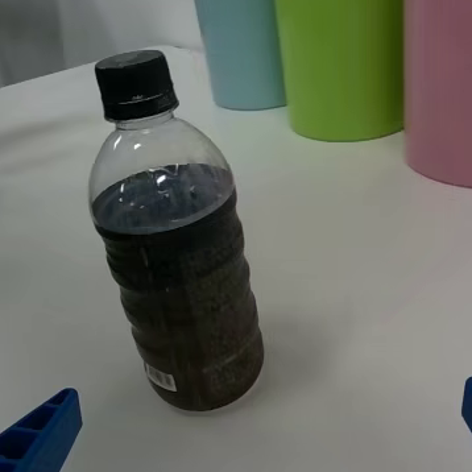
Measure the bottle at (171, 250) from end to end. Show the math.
True span ≈ 18.4 cm
Endpoints: (136, 51), (200, 411)
Span in pixels = √((200 − 136)² + (411 − 51)²) = 366 px
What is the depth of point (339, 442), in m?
0.26
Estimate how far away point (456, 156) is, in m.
0.45
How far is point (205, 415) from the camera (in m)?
0.28
